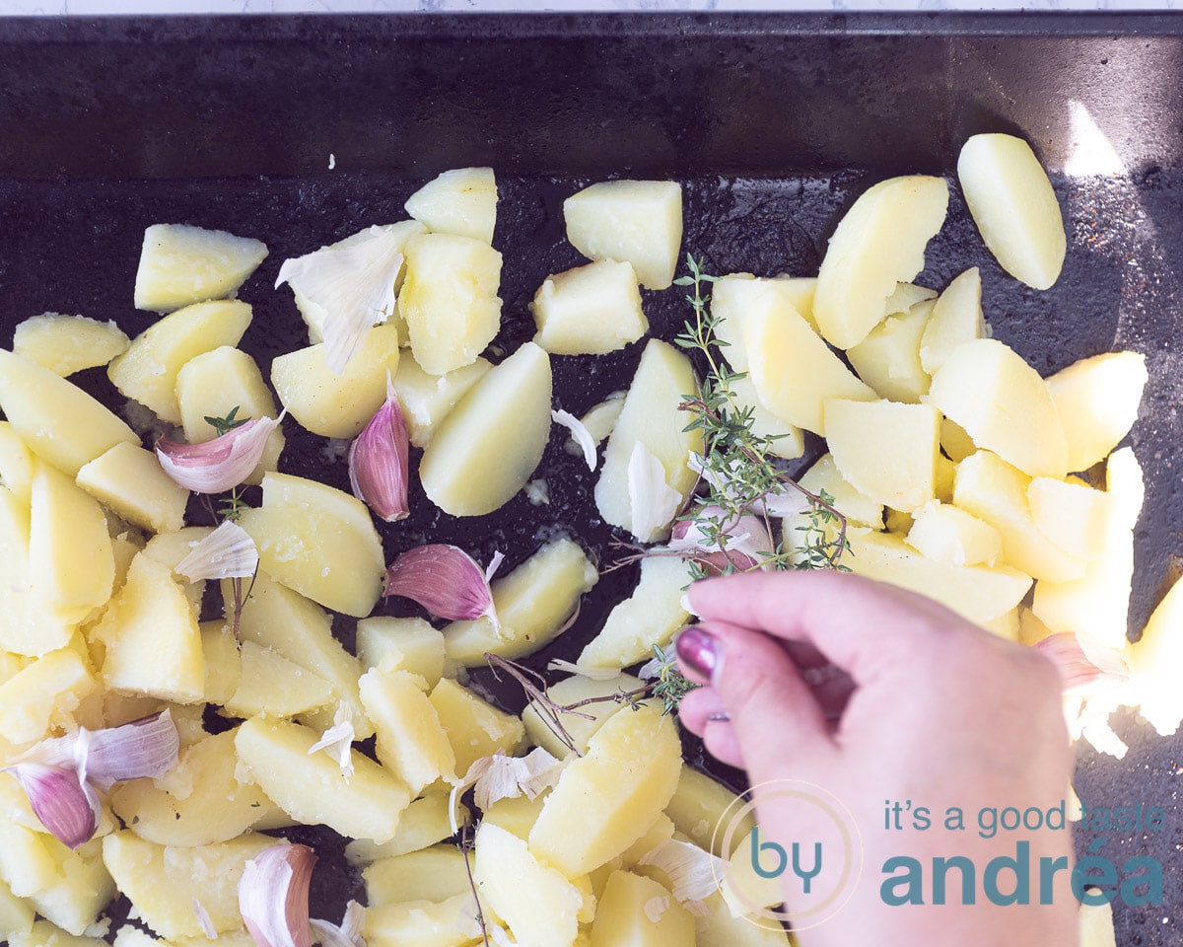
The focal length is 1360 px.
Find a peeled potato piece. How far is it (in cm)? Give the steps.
Position in the image: (650, 431)
Edge pixels: (621, 526), (675, 350)
Size in the image = √((675 - 621)² + (526 - 350)²) = 184 px
Actual size ≈ 4.7 cm
Depth = focal length × actual size / size in the image = 1360 × 4.7 / 184 = 34.7 cm
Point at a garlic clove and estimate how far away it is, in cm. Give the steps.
Position in the image: (382, 461)
Edge pixels: (380, 517), (386, 372)
Size in the image = √((386 - 380)² + (517 - 372)²) = 145 px
Actual size ≈ 3.7 cm
Depth = focal length × actual size / size in the image = 1360 × 3.7 / 145 = 34.7 cm
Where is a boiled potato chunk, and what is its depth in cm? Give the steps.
Position in the image: (1105, 570)
Edge pixels: (1078, 632), (1136, 457)
Size in the image = √((1136 - 1078)² + (632 - 457)²) = 184 px
Actual size ≈ 4.6 cm
Depth = focal length × actual size / size in the image = 1360 × 4.6 / 184 = 34.0 cm
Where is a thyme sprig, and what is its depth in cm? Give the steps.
Position in the image: (743, 457)
Edge pixels: (674, 282), (786, 568)
Size in the image = √((786 - 674)² + (568 - 282)²) = 307 px
Actual size ≈ 7.5 cm
Depth = focal length × actual size / size in the image = 1360 × 7.5 / 307 = 33.2 cm
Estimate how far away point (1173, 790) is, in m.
0.360
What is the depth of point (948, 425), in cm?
34.9
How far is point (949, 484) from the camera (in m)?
0.345
